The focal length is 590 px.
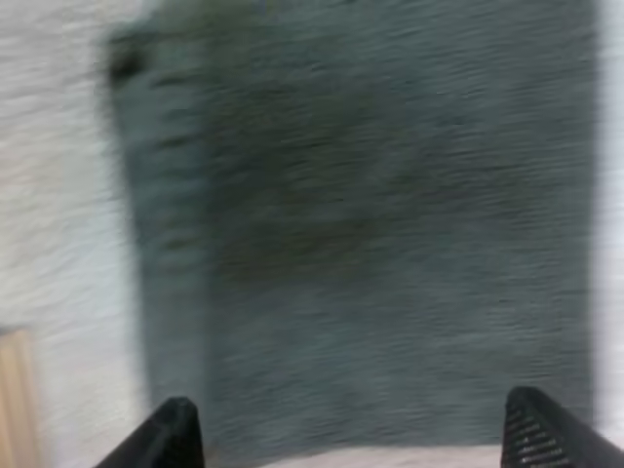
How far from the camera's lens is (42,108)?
0.652 ft

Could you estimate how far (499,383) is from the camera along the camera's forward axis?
0.221 m

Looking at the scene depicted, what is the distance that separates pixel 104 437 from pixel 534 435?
19.7 centimetres

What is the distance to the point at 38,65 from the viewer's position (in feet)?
0.639

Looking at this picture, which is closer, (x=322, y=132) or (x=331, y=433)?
(x=322, y=132)

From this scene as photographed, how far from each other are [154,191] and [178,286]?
3.5cm

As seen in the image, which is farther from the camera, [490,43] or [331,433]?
[331,433]

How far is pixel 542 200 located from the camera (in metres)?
0.202

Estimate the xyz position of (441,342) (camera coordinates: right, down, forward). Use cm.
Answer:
(4.1, 3.5, 21.5)

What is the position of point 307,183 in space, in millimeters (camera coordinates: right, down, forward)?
(-6, -20, 198)

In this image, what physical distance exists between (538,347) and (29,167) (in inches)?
7.54

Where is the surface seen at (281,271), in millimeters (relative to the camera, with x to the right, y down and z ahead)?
(-16, 10, 208)

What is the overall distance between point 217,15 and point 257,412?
0.142 meters

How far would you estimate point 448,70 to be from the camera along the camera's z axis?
18.7 cm

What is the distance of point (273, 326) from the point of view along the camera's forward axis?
0.215 metres

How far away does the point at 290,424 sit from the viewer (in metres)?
0.229

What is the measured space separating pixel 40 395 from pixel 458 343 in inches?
6.33

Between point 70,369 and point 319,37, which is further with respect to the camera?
point 70,369

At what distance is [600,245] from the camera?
209 millimetres

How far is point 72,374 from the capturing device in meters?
0.229

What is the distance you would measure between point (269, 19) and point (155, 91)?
4.4 cm
